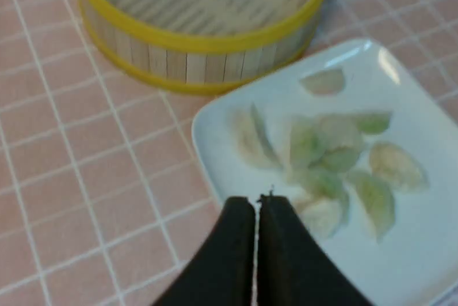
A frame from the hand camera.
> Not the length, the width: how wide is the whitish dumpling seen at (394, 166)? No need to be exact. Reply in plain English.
Roughly 34 millimeters.
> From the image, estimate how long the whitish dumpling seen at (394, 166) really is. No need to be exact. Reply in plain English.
Probably 59 millimeters.
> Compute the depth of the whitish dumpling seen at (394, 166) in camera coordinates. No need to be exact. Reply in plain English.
The camera is 476 millimeters from the whitish dumpling seen at (394, 166).
